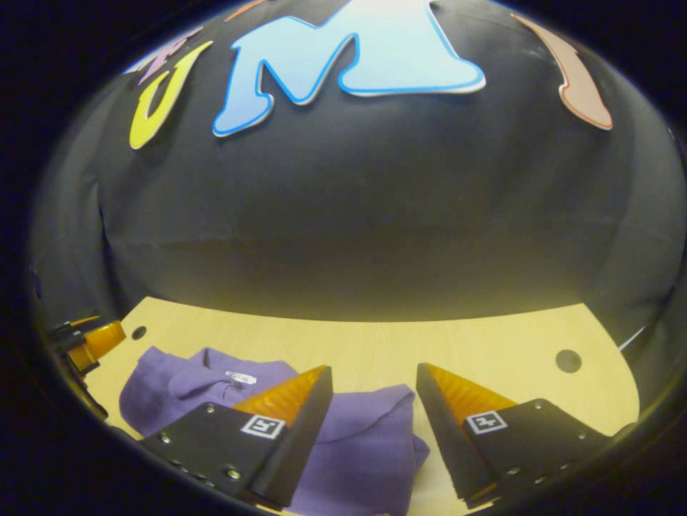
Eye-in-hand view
Q: how far away is the white neck label located at x=241, y=377 from the camera in this shot
Answer in centimetres.
A: Roughly 27.4 cm
Q: please estimate depth for the spot at pixel x=215, y=361
Answer in centimetres.
A: Roughly 29.8 cm
Q: Compare the depth of the spot at pixel x=331, y=337 and the spot at pixel x=455, y=345. Which is farther?
A: The spot at pixel x=331, y=337
Q: Tell me the distance from the camera to the spot at pixel x=398, y=296. Answer in centimetres.
A: Roughly 31.5 cm
Q: What's the depth of the spot at pixel x=497, y=218 in this frame, in centimetres?
A: Roughly 22.3 cm
Q: From where this photo was taken, how far away is the spot at pixel x=377, y=242, in centimetres?
A: Roughly 27.5 cm
